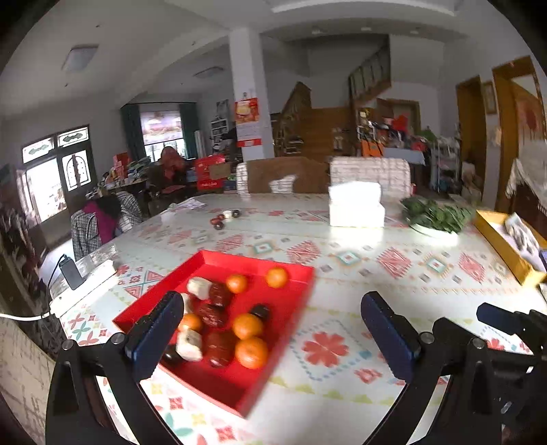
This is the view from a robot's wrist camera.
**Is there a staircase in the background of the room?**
Yes, a wooden one.

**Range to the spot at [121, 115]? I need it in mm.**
3743mm.

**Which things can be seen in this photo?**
A black gripper, a patterned table, a red tray with round orange, dark and white items, a white box, green leaves in a white dish, a yellow-edged tray, chairs, windows and a staircase.

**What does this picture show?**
A robot's black gripper reaches over a patterned tabletop holding a red tray of round, fruit-like items, in a spacious room with a staircase behind.

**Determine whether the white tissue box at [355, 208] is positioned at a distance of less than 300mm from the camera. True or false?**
False.

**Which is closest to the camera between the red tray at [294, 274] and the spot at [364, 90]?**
The red tray at [294, 274].

